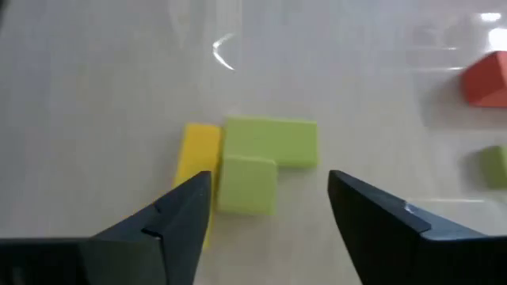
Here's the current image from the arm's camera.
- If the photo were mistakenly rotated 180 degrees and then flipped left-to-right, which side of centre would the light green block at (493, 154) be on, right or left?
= right
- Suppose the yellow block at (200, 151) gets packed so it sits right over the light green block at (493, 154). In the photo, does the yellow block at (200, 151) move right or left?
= right
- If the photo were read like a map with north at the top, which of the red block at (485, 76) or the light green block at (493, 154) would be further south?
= the light green block
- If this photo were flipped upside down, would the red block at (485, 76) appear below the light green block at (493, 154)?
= yes
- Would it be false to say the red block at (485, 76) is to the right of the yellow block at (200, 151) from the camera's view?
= no
